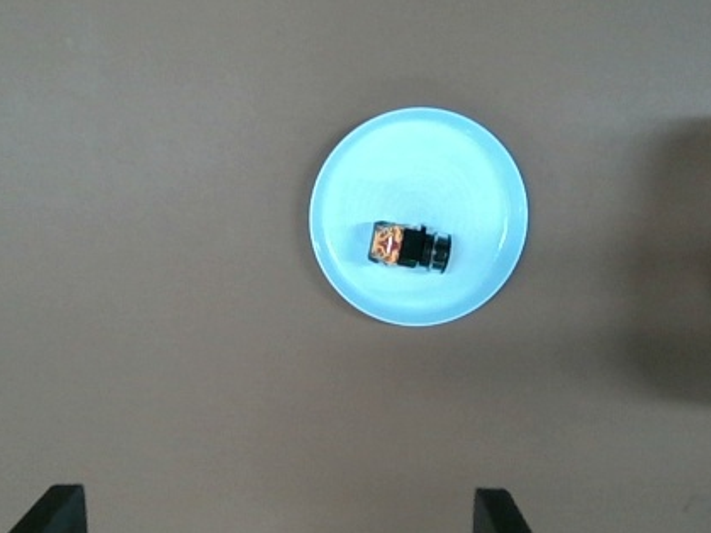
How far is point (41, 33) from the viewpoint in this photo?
550mm

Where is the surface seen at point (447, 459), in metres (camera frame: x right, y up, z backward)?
(0.084, -0.179, -0.611)

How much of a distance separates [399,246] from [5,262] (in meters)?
0.350

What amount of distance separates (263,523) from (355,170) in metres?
0.338

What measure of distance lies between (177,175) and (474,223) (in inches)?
10.36

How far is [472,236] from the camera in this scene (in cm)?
58.4

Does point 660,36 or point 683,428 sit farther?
point 683,428

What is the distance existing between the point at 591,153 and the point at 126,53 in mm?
412

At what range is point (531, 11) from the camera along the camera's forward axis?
1.868 feet

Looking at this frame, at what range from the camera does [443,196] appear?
580 mm

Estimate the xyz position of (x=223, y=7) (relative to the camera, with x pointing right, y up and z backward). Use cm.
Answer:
(-11.3, 22.0, -55.5)

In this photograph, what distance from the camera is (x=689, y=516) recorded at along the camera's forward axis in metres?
0.629

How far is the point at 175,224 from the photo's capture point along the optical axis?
0.574 m

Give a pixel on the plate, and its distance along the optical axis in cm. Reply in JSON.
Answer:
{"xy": [416, 165], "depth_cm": 57.6}

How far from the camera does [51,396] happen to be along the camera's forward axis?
1.923 feet

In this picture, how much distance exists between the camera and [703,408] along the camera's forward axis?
0.617 metres

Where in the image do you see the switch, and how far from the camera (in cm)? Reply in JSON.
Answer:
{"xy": [406, 248], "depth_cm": 55.5}

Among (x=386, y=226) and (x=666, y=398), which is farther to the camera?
(x=666, y=398)

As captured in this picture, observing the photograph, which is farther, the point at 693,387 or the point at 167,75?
the point at 693,387
